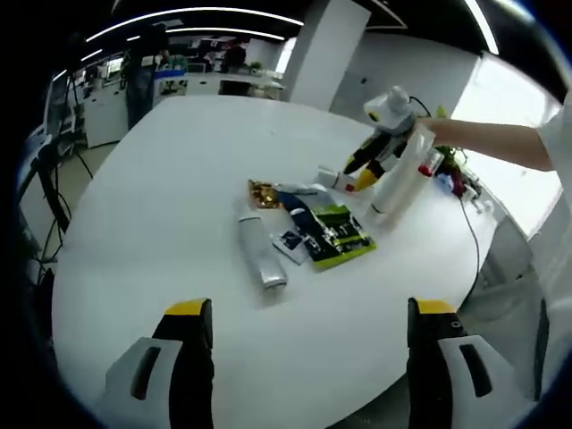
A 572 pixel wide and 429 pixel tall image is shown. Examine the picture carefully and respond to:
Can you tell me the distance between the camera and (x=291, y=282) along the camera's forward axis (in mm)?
196

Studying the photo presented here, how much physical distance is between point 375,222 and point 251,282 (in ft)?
0.75

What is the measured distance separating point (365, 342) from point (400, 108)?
0.33 m

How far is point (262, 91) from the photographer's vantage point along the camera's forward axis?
273.0 centimetres

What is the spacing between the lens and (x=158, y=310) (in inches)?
4.81

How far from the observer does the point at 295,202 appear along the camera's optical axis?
285 millimetres

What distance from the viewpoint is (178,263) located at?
0.17m

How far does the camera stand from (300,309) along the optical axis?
0.18 metres

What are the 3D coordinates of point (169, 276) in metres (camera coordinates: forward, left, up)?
(0.150, 0.137, -0.057)

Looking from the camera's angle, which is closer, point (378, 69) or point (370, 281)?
point (370, 281)

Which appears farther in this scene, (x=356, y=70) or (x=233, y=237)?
(x=356, y=70)

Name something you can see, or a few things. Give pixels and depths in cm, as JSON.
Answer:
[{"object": "gold wrapper", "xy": [261, 193], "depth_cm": 28.2}, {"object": "potted plant", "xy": [451, 165], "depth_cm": 80.8}, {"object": "silver tube", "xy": [259, 255], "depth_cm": 17.8}, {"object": "tall white bottle", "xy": [398, 178], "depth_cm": 25.1}]

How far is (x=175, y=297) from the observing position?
139 mm

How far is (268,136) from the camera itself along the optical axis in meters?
0.47

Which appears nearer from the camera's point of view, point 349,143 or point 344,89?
point 349,143

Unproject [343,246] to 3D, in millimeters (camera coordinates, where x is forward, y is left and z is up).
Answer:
(254, -53, -35)

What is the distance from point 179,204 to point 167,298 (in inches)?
5.25

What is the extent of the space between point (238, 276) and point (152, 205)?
163 millimetres
